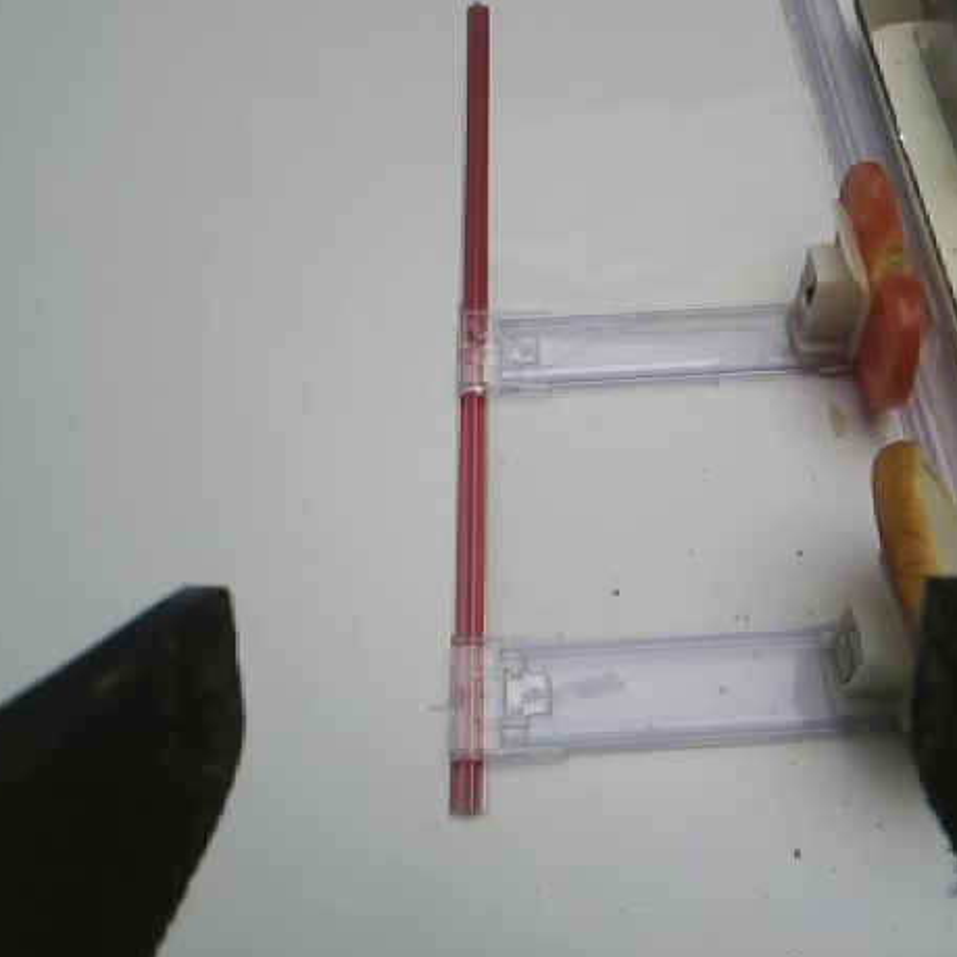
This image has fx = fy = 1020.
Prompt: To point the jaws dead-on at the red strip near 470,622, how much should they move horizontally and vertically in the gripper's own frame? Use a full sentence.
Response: To center the red strip near 470,622 on the tool axis, the gripper moves 3 cm left and 12 cm down.

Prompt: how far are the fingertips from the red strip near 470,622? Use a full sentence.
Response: The straight-line distance between the gripper tips and the red strip near 470,622 is 23 cm.

